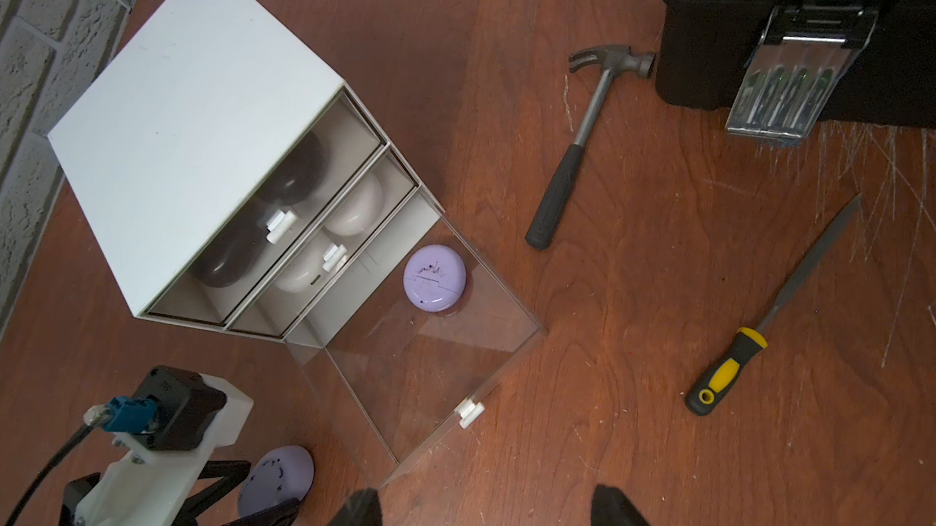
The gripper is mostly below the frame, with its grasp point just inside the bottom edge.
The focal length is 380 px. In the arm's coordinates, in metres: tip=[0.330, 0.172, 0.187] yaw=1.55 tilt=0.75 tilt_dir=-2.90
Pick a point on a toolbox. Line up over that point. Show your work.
Toolbox: at (840, 39)
Going straight down, the gripper lands at: (549, 444)
Offset right in the picture ≈ 0.160 m
Offset up in the picture ≈ 0.195 m
Picture right, in the arm's axes = (cos(yaw), sin(yaw)) = (cos(1.55), sin(1.55)) = (0.021, 1.000)
Picture up, in the arm's axes = (-sin(yaw), cos(yaw)) = (-1.000, 0.021)
Move = offset right × picture right + offset up × picture up = 0.160 × (0.021, 1.000) + 0.195 × (-1.000, 0.021) = (-0.192, 0.164) m
Target = tip + move = (0.330, 0.172) + (-0.192, 0.164) = (0.138, 0.336) m
Distance to move = √((-0.192)² + 0.164²) = 0.253 m
Lined up before moving (within 0.02 m)? 0.253 ≥ 0.02, so no
